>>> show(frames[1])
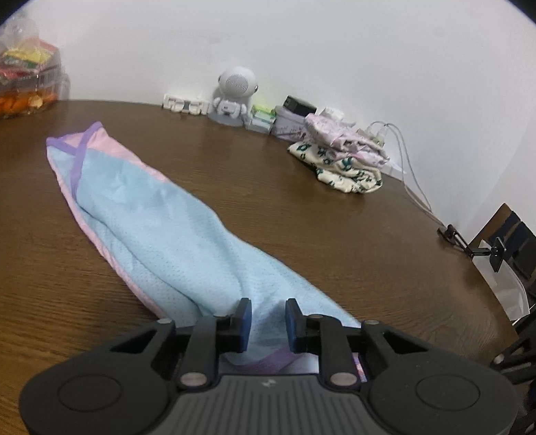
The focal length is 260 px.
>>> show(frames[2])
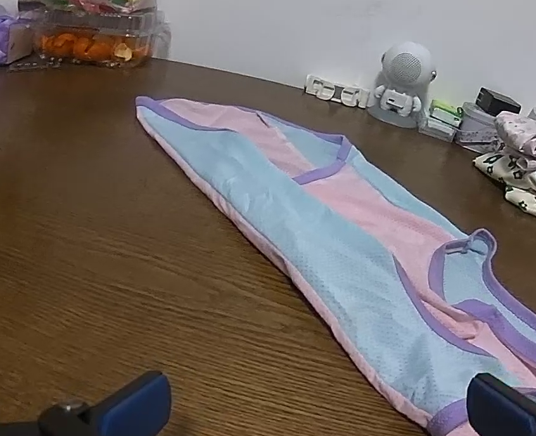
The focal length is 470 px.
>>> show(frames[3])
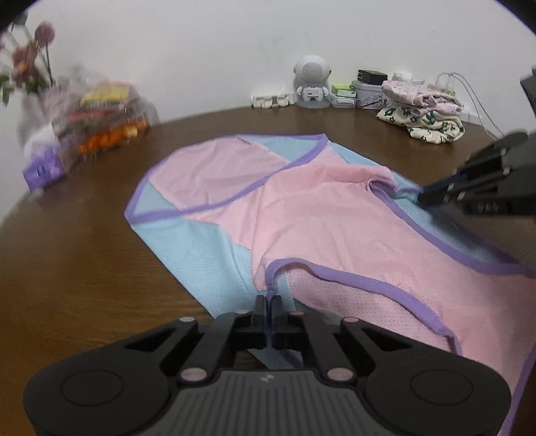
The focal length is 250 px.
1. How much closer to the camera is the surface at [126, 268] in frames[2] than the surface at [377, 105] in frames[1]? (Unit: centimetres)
33.7
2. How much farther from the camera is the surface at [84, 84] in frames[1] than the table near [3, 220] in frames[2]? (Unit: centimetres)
12.2
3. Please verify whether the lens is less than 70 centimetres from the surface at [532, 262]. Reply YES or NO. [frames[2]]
YES
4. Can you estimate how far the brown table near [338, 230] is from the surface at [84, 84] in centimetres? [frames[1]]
64.0
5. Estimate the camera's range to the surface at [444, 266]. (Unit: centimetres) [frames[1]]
37.5
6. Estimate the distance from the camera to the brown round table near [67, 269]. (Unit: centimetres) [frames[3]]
22.6
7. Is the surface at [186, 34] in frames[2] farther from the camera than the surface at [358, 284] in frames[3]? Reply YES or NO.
YES
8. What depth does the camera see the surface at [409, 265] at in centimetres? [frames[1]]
32.8
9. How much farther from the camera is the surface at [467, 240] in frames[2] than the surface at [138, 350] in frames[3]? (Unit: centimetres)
30.6
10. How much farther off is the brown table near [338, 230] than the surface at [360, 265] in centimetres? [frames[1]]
4.7
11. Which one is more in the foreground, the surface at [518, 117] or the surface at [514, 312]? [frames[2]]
surface at [514, 312]
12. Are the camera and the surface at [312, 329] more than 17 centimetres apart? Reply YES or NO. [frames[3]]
NO
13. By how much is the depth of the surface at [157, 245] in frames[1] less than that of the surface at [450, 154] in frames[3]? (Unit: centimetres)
15.9
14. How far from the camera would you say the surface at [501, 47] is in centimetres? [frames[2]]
67.5
